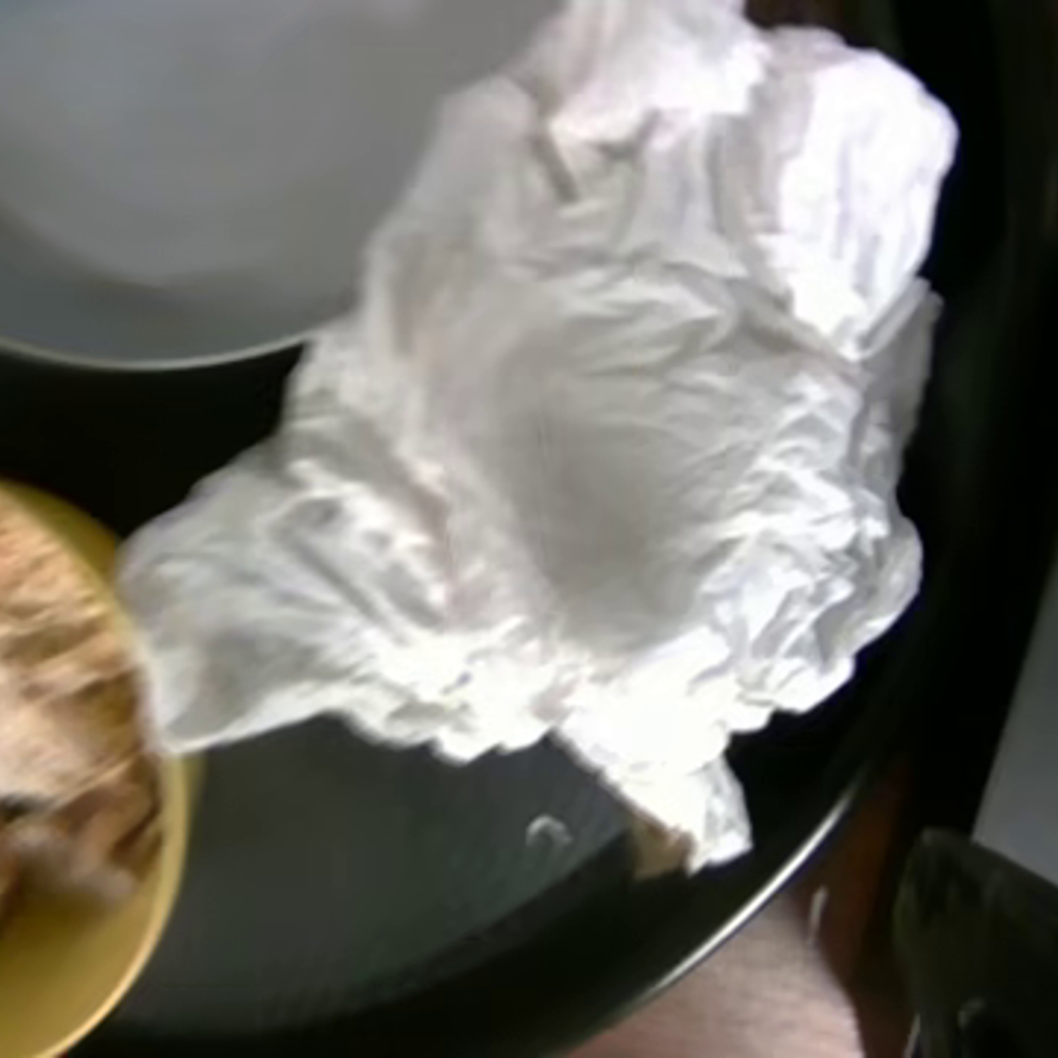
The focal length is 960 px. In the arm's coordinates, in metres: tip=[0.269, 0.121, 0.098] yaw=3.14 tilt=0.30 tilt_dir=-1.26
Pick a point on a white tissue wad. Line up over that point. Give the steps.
White tissue wad: pixel (556, 539)
Where the gripper would land: (484, 622)
Error right in the image ≈ 0.013 m
Error up in the image ≈ 0.025 m
Image right, in the arm's axes = (cos(yaw), sin(yaw)) = (cos(3.14), sin(3.14)) = (-1.000, 0.002)
Image up, in the arm's axes = (-sin(yaw), cos(yaw)) = (-0.002, -1.000)
Move = error right · image right + error up · image up = 0.013 · (-1.000, 0.002) + 0.025 · (-0.002, -1.000) = (-0.013, -0.025) m
New position = tip + move = (0.269, 0.121) + (-0.013, -0.025) = (0.256, 0.096) m
Distance to move = √((-0.013)² + (-0.025)²) = 0.028 m
Already lined up (within 0.02 m)? 0.028 ≥ 0.02, so no
